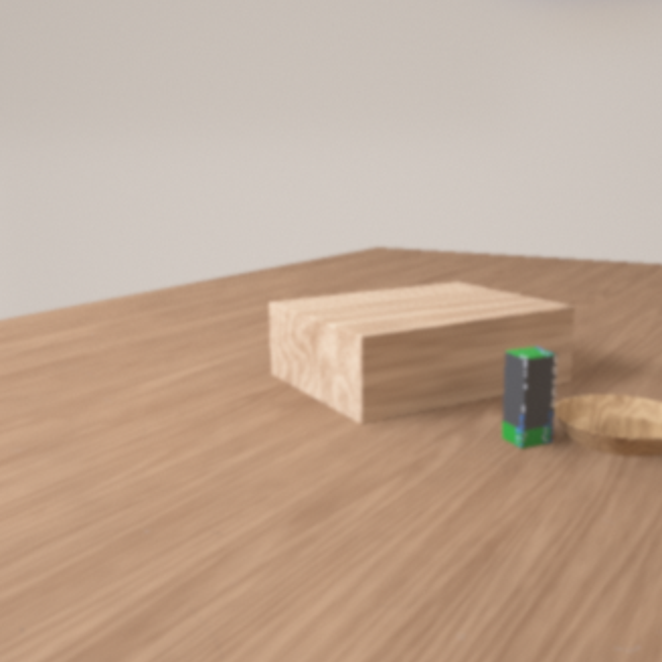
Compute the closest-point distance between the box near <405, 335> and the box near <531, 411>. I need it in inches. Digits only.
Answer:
3
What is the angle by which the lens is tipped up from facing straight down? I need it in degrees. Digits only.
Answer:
77
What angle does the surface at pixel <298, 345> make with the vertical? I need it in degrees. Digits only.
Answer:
0
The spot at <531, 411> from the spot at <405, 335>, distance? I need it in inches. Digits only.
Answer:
4
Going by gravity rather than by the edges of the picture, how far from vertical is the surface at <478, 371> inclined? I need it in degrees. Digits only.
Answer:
0
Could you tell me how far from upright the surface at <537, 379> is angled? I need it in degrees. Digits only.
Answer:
0
